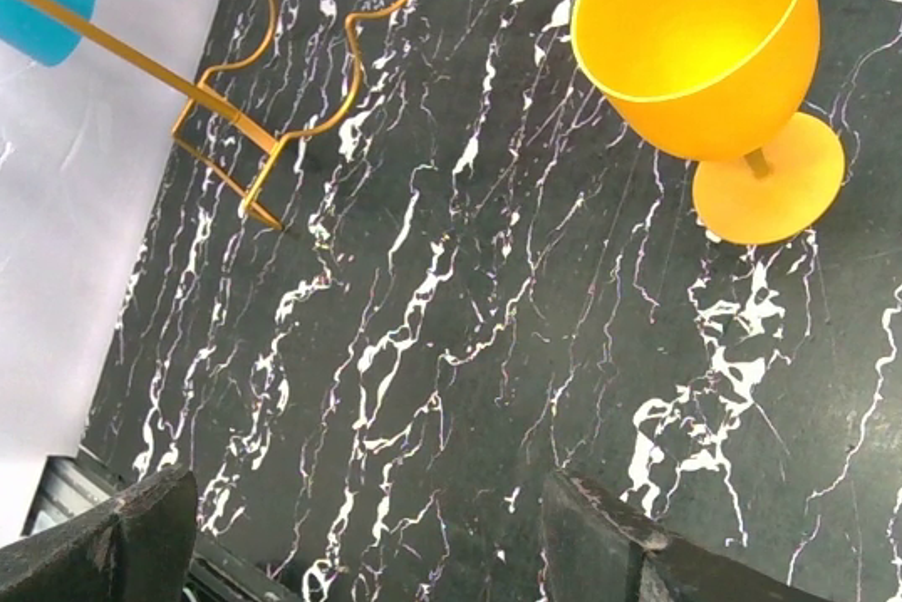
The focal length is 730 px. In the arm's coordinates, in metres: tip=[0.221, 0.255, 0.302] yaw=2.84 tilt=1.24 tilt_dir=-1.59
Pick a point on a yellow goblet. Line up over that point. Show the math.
Yellow goblet: at (696, 56)
Where the gripper would land: (736, 549)
Gap right in the picture ≈ 0.036 m (measured in the arm's xy plane; from this camera angle, the point appears left of the landing spot)
Gap up in the picture ≈ 0.206 m
Picture right, in the arm's axes = (cos(yaw), sin(yaw)) = (cos(2.84), sin(2.84)) = (-0.955, 0.297)
Picture up, in the arm's axes = (-sin(yaw), cos(yaw)) = (-0.297, -0.955)
Move = gap right * picture right + gap up * picture up = 0.036 * (-0.955, 0.297) + 0.206 * (-0.297, -0.955) = (-0.096, -0.186) m
Goal = tip + move = (0.221, 0.255) + (-0.096, -0.186) = (0.125, 0.069) m
Distance to move = sqrt((-0.096)^2 + (-0.186)^2) = 0.209 m
Lined up before the move (within 0.02 m)? 0.209 >= 0.02, so no
